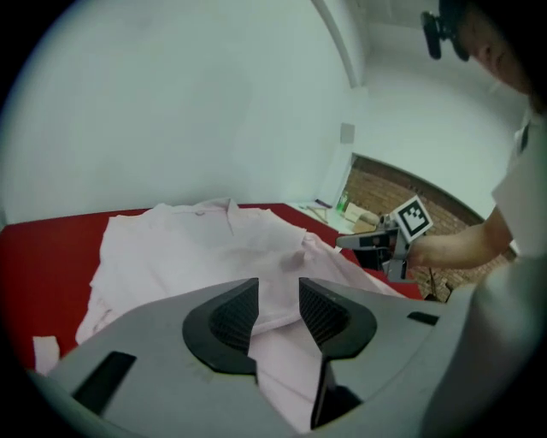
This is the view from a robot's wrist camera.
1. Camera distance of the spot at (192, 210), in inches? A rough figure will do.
About 14 inches.
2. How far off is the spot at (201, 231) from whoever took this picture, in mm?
About 279 millimetres.
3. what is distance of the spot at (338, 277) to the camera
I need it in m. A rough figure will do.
About 0.25 metres.
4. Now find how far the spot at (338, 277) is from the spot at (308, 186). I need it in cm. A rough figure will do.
About 88 centimetres.
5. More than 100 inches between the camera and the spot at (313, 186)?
No.
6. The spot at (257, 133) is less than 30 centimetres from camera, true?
No.
